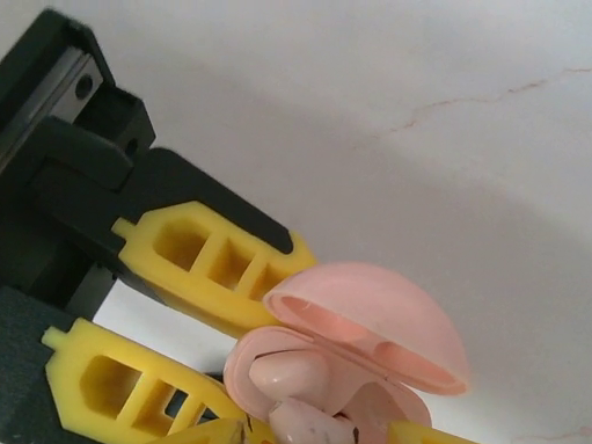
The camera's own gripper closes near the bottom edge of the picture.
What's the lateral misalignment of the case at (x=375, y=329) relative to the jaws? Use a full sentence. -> The side offset from the fingertips to the case at (x=375, y=329) works out to 1.1 cm right.
